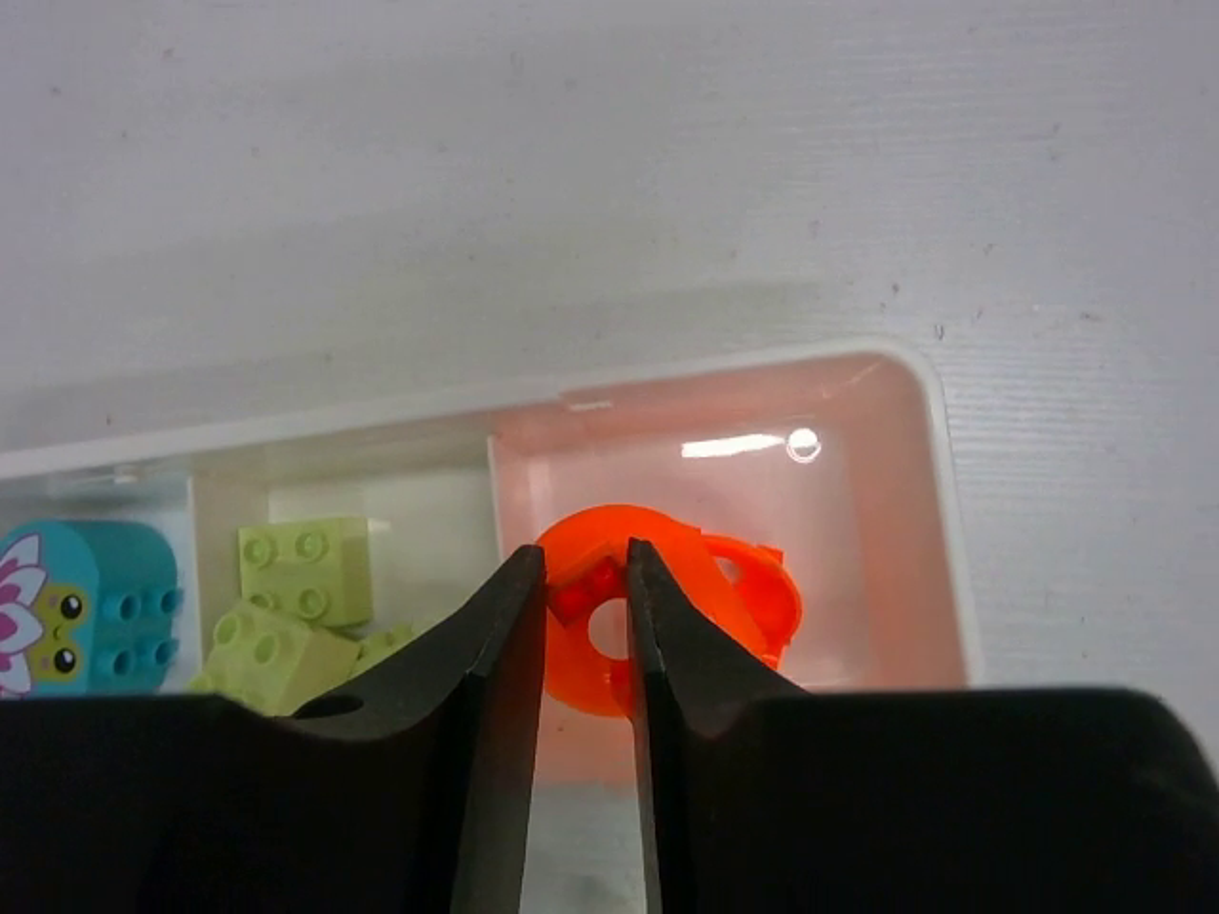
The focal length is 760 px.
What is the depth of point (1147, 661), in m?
0.21
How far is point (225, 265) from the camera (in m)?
0.26
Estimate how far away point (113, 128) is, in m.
0.26
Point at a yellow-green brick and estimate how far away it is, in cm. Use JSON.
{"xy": [307, 570], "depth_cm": 21.5}
